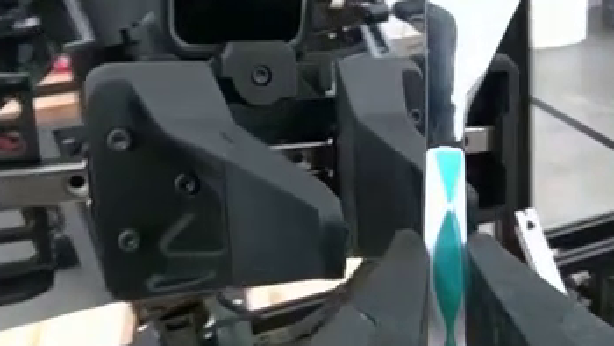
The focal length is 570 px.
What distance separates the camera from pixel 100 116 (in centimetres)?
13.8

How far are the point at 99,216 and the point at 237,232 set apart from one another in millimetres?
41

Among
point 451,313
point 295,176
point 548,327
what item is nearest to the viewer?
point 548,327

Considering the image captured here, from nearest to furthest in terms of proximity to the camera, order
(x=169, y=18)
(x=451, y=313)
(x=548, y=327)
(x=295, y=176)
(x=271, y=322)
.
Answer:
1. (x=548, y=327)
2. (x=451, y=313)
3. (x=295, y=176)
4. (x=169, y=18)
5. (x=271, y=322)

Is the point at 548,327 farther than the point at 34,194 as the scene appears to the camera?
No

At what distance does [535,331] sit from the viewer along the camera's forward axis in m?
0.07

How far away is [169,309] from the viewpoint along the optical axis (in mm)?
574

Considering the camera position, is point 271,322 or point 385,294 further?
point 271,322

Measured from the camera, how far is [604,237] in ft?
2.21

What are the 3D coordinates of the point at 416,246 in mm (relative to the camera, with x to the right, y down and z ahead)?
(19, 13, 97)

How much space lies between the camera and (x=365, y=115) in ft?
0.48

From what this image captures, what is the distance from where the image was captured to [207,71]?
148mm

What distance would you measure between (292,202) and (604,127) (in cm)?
334.5

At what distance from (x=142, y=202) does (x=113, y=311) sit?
64.6 centimetres

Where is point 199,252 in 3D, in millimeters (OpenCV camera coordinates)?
(-25, 19, 145)

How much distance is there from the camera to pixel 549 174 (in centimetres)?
261.6

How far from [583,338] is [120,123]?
0.11 metres

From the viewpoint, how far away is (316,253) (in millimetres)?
107

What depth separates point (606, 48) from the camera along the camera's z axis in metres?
4.33

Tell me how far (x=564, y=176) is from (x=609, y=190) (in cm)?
23.7

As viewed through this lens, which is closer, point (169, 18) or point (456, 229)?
point (456, 229)

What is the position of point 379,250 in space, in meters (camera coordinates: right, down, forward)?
(0.019, 0.019, 0.143)

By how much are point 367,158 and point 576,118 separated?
3.44 m
